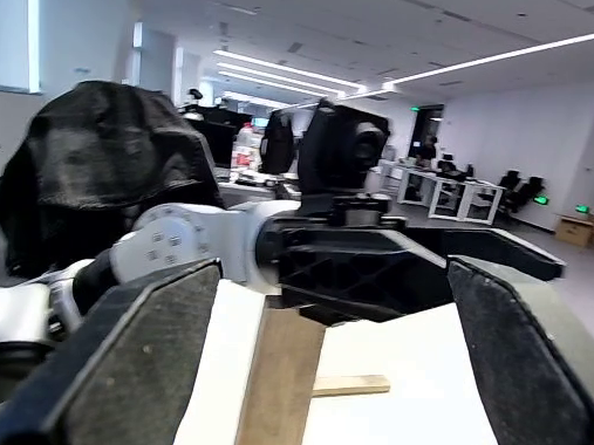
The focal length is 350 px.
### I need to know: is the point at (307,347) nearer the camera than the point at (519,374) is? Yes or no?
no

### Depth estimate for the point at (311,347), please. In cm, please. Roughly is fine.
I'd say 21 cm.

### What's the distance from my viewpoint to the point at (61,101)? In cm, please. Roughly is fine.
Around 102 cm.

### am i right that the point at (273,355) is further from camera than the point at (47,286)
Yes or no?
no

### The point at (307,347) is how far from the point at (47,286)? In cm, please. Roughly is fine.
Somewhere around 21 cm.

### How far is the point at (309,242) from where the picture was taken? In cm, please. Roughly is fine.
Estimated at 15 cm.

